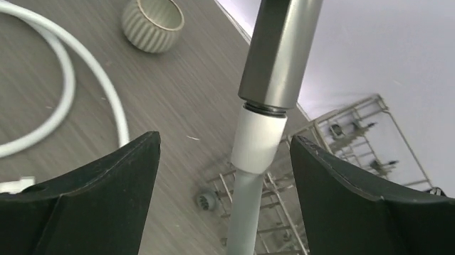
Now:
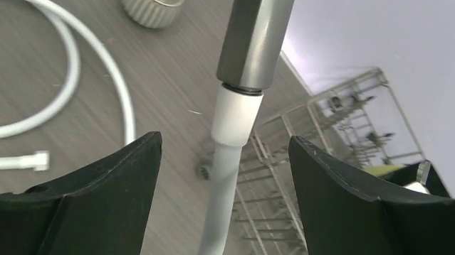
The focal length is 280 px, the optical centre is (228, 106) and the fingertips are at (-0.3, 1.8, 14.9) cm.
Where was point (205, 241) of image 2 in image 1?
out of view
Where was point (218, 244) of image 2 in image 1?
out of view
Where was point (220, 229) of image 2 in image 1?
out of view
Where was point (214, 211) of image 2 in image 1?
[236, 236]
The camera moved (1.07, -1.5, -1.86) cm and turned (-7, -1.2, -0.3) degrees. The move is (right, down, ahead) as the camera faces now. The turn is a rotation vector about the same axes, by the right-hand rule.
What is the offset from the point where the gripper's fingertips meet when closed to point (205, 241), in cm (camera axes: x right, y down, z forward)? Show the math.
Same point in image 1: out of view, so can't triangulate
Estimated depth ~ 15.6 cm
Right of the camera = (x - centre x) * depth / focal length = (205 - 228) * 15.6 / 280 = -1.3 cm
Down from the camera = (y - centre y) * depth / focal length = (241 - 106) * 15.6 / 280 = 7.5 cm
Offset = (right, down, depth) - fingertips = (-1.3, 7.5, 15.6) - (-0.3, 1.8, 14.9) = (-1.0, 5.7, 0.7) cm
Between the fingers? no
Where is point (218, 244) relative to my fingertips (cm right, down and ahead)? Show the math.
Same point in image 1: out of view, so can't triangulate
Estimated depth ~ 15.4 cm
Right of the camera = (x - centre x) * depth / focal length = (218 - 228) * 15.4 / 280 = -0.6 cm
Down from the camera = (y - centre y) * depth / focal length = (244 - 106) * 15.4 / 280 = 7.6 cm
Offset = (right, down, depth) - fingertips = (-0.6, 7.6, 15.4) - (-0.3, 1.8, 14.9) = (-0.3, 5.8, 0.5) cm
Between the fingers? no
